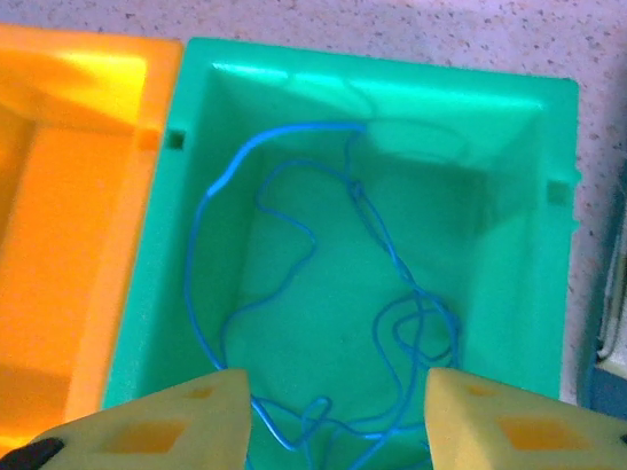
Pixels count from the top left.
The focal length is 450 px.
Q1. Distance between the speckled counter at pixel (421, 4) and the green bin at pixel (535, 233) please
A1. around 154 millimetres

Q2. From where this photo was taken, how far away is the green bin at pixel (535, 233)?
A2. around 120 millimetres

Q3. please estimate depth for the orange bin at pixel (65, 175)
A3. around 222 millimetres

